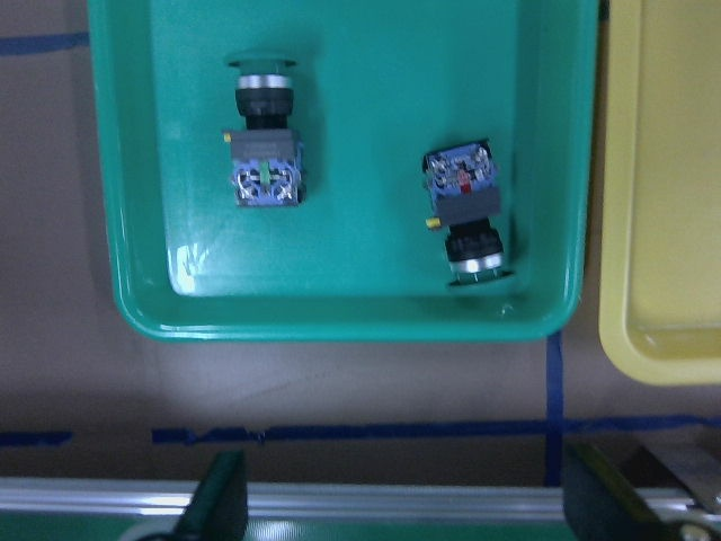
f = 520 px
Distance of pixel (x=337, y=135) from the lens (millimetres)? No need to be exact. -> 288
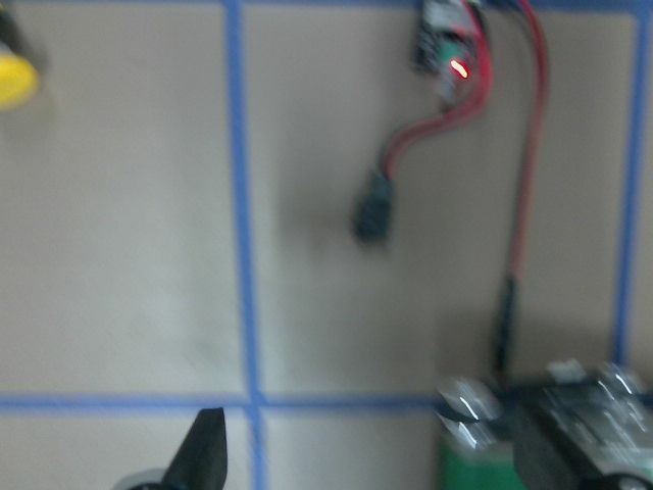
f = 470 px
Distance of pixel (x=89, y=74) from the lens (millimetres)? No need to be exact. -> 271
